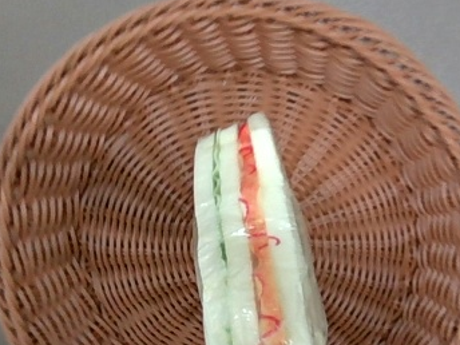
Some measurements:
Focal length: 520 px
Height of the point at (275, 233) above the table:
4 inches.
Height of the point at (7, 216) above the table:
2 inches.
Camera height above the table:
13 inches.
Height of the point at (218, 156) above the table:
2 inches.
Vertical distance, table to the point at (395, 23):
0 inches.
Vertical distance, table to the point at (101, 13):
0 inches.
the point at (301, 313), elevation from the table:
5 inches.
